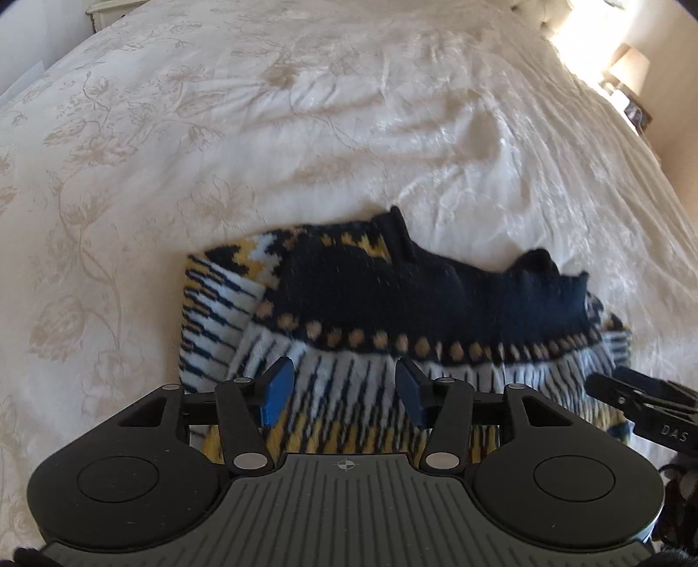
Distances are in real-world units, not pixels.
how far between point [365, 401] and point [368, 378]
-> 1.6 cm.
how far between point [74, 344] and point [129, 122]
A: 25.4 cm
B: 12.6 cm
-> A
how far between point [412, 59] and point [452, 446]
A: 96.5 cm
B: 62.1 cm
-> B
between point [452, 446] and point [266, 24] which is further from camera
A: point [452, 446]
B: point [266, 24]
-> B
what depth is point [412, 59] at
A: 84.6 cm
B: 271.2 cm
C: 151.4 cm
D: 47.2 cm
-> D
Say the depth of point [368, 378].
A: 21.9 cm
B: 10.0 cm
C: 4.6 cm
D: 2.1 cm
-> A
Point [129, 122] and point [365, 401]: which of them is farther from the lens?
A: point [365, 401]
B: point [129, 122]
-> B
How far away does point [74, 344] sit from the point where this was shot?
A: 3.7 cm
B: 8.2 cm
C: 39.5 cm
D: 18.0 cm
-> D
